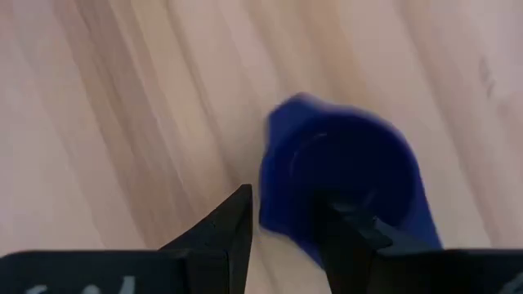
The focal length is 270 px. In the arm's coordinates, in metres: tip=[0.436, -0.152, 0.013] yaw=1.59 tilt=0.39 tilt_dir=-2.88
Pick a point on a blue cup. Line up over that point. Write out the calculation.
Blue cup: pixel (338, 152)
Where the gripper would land: (285, 193)
Offset right in the image ≈ 0.020 m
Offset up in the image ≈ 0.017 m
Image right, in the arm's axes = (cos(yaw), sin(yaw)) = (cos(1.59), sin(1.59)) = (-0.019, 1.000)
Image up, in the arm's axes = (-sin(yaw), cos(yaw)) = (-1.000, -0.019)
Move = offset right * image right + offset up * image up = 0.020 * (-0.019, 1.000) + 0.017 * (-1.000, -0.019) = (-0.017, 0.020) m
Target = tip + move = (0.436, -0.152) + (-0.017, 0.020) = (0.419, -0.132) m
Distance to move = sqrt((-0.017)^2 + 0.020^2) = 0.026 m
Lined up before moving (within 0.02 m)? 0.026 >= 0.02, so no
